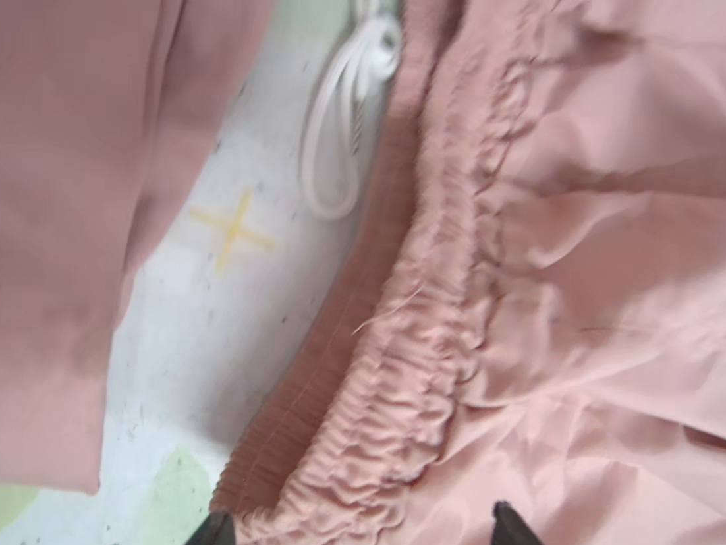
Of the yellow cross or the white drawstring, which one would someone be wrong to call the one on the right in this photo? the yellow cross
Sweeping sideways from the photo's centre, which direction gets you to the yellow cross before you hit the edge, right or left? left
